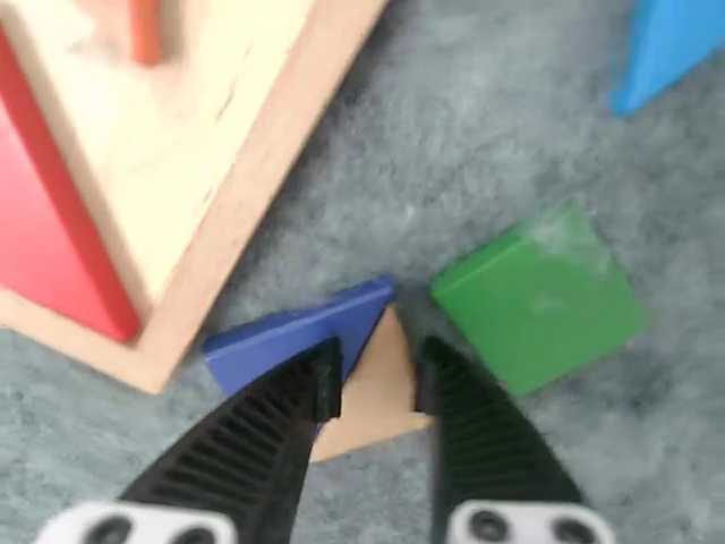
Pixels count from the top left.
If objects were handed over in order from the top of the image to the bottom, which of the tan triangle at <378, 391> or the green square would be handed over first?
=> the green square
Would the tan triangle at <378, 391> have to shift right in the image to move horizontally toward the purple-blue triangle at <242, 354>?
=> no
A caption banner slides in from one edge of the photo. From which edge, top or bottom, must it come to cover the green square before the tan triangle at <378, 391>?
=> top
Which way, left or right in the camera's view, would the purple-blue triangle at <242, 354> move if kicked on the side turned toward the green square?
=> left
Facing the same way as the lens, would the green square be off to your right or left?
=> right
